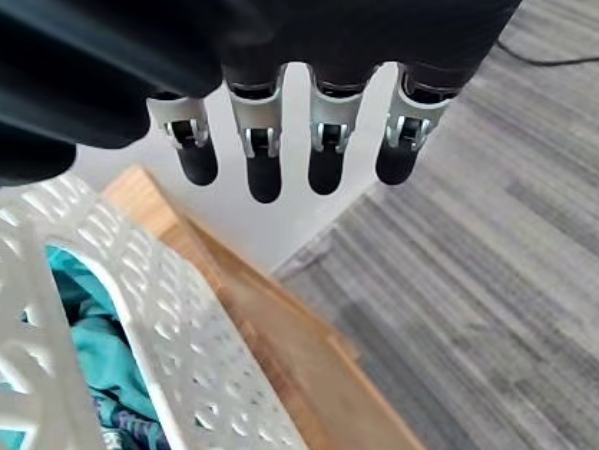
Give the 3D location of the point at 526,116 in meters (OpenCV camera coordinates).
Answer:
(0.351, -0.167, 0.659)

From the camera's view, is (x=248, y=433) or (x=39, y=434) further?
(x=248, y=433)

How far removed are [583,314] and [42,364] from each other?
571mm

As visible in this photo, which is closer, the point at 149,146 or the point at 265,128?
the point at 265,128

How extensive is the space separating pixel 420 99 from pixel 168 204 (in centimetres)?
23.1

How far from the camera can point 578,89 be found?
640 mm

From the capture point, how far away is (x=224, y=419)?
0.17 m

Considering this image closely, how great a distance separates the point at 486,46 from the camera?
8.2cm

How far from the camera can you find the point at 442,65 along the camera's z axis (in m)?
0.09

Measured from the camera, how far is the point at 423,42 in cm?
7.5

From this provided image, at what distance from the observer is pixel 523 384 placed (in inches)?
19.84

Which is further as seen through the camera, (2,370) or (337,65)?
(2,370)

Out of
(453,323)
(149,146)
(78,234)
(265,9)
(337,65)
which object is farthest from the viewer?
(453,323)

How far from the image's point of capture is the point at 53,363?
0.13 m

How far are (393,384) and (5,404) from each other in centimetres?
53.5

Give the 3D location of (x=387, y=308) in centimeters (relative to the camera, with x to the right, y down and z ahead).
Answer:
(12.9, 12.3, 62.8)

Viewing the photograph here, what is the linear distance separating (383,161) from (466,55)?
8.4 cm

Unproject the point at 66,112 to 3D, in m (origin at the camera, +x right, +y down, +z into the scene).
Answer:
(-0.027, -0.013, 0.052)

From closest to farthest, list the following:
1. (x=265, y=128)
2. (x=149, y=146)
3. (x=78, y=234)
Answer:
1. (x=265, y=128)
2. (x=78, y=234)
3. (x=149, y=146)

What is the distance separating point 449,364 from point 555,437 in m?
0.14

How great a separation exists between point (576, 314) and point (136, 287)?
52.7cm

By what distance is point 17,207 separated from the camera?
173 mm

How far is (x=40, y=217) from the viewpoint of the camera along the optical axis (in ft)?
0.59
